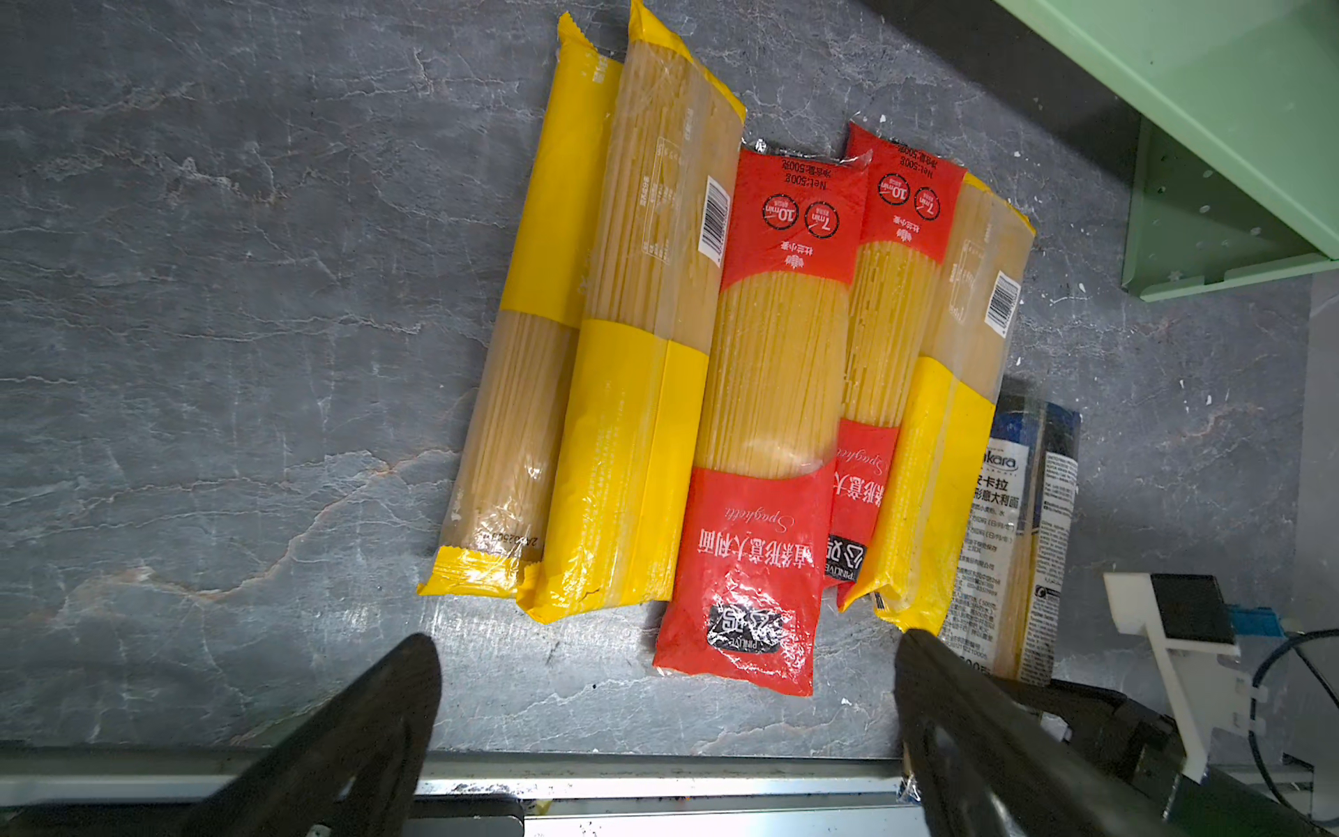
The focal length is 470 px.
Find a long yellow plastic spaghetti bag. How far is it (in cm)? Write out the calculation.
Position in the image: (495, 521)
Edge pixels: (474, 594), (607, 58)
Span in the image = sqrt((607 - 474)^2 + (594 - 58)^2) = 552 px
True span: about 25.5 cm
Depth = focal length * true span / span in the image = 470 * 25.5 / 552 = 21.7 cm
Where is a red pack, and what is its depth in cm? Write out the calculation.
Position in the image: (741, 617)
Edge pixels: (733, 678), (789, 157)
Span in the image = sqrt((789 - 733)^2 + (678 - 157)^2) = 524 px
True span: about 27.1 cm
Depth = focal length * true span / span in the image = 470 * 27.1 / 524 = 24.3 cm
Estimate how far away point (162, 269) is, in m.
0.205
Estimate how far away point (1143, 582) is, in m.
0.253
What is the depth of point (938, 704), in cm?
8.2
